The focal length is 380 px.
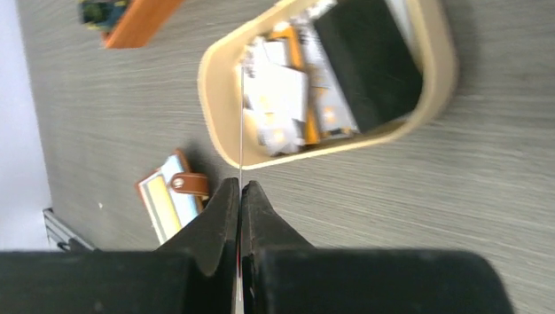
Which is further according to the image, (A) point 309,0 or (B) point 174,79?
(B) point 174,79

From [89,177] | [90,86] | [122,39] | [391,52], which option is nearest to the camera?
[391,52]

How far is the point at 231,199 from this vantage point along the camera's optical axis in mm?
116

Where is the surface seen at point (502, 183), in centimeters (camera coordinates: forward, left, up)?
(22.1, -12.4, -1.4)

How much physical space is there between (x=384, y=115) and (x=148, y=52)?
0.317 metres

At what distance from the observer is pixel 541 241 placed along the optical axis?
0.708 ft

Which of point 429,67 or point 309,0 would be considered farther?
point 309,0

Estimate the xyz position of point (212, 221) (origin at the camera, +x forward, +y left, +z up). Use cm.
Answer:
(9.7, 1.7, -1.6)

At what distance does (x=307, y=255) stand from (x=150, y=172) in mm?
502

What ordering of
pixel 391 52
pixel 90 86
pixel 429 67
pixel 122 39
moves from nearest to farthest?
pixel 429 67 → pixel 391 52 → pixel 122 39 → pixel 90 86

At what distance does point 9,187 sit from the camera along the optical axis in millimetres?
893

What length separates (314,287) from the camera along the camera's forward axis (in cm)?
3.2

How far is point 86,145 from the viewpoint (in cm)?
65.1

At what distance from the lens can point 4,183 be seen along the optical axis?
88.3 cm

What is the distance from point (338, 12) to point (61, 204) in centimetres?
82.7

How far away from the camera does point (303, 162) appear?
31.6 centimetres

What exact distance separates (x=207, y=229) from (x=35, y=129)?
102.1cm

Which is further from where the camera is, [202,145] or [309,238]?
[202,145]

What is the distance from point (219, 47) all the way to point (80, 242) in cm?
68.1

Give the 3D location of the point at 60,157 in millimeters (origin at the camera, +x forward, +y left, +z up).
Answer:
(770, 456, -1)

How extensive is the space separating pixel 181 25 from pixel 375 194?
10.26 inches

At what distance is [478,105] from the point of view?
0.220 meters

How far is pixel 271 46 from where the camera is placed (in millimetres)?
282
